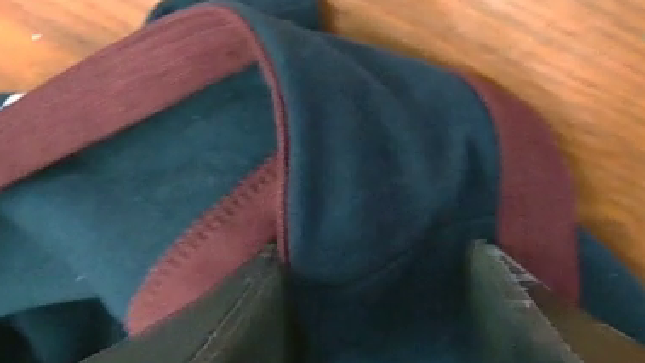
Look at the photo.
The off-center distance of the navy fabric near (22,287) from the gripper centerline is 8.2 cm left.
